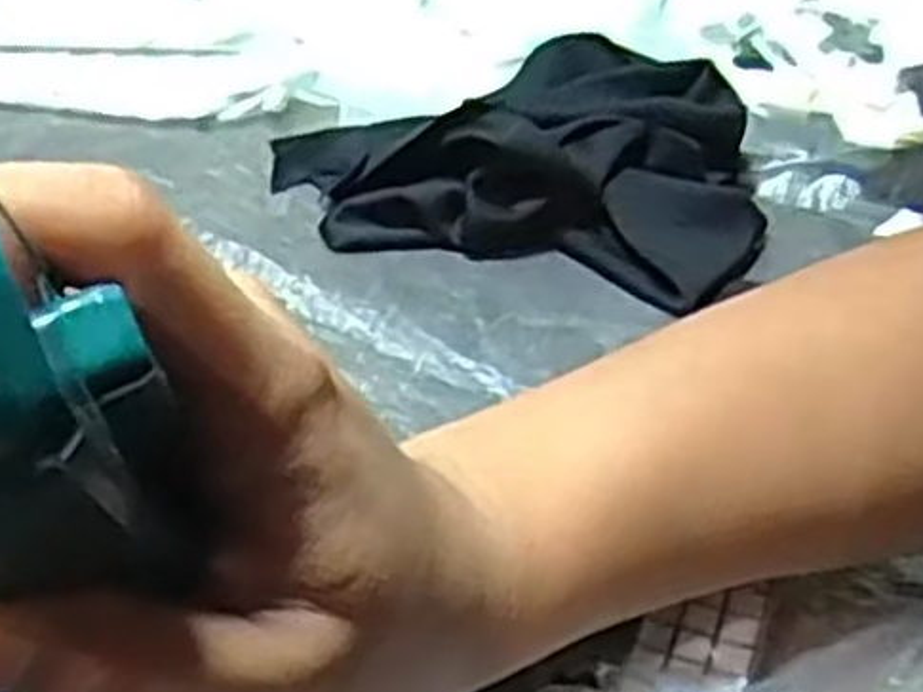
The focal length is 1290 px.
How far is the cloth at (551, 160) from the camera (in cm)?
50.5
